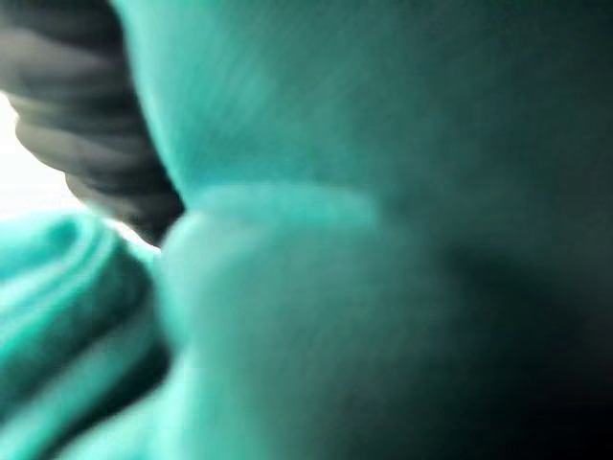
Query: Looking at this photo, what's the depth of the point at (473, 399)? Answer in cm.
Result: Approximately 8.2 cm.
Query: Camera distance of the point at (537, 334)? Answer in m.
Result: 0.092 m.
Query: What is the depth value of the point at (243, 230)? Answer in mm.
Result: It's roughly 101 mm from the lens.
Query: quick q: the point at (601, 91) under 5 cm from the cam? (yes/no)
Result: No
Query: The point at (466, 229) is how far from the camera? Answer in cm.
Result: It's roughly 9.8 cm from the lens.
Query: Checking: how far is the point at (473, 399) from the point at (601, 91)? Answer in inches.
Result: About 3.7 in apart.
